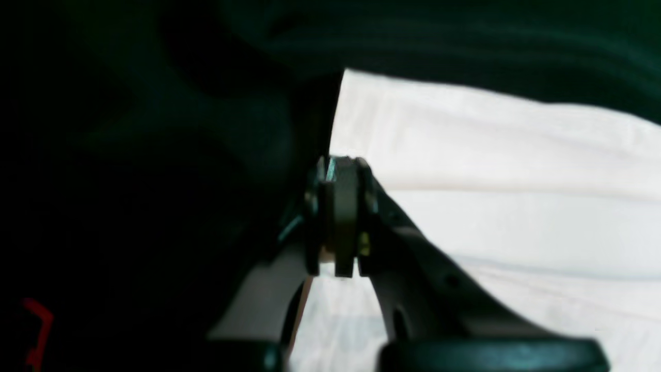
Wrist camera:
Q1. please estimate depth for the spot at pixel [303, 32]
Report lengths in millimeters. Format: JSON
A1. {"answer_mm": 185}

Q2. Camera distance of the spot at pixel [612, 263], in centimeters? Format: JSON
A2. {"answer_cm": 16.1}

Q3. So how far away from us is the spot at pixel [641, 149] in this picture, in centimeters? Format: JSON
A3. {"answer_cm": 16.4}

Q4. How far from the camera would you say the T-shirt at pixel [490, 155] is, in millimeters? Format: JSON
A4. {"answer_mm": 169}

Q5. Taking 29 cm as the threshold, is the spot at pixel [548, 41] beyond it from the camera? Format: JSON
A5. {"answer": false}

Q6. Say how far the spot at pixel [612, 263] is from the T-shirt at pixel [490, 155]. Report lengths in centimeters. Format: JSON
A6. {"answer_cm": 9.3}

